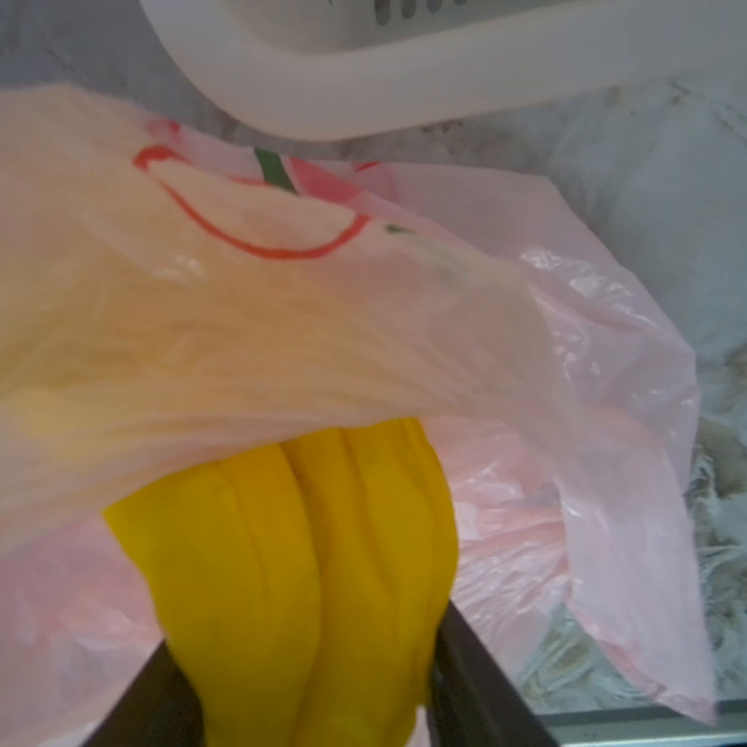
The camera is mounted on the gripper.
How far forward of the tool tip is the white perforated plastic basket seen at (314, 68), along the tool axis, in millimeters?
35 millimeters.
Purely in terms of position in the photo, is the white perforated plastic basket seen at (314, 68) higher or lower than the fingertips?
Higher.
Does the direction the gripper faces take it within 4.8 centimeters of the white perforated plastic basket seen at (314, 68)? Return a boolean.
False
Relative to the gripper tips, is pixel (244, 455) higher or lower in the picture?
Higher.
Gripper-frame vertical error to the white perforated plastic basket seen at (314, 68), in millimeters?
Up: 101 millimeters.
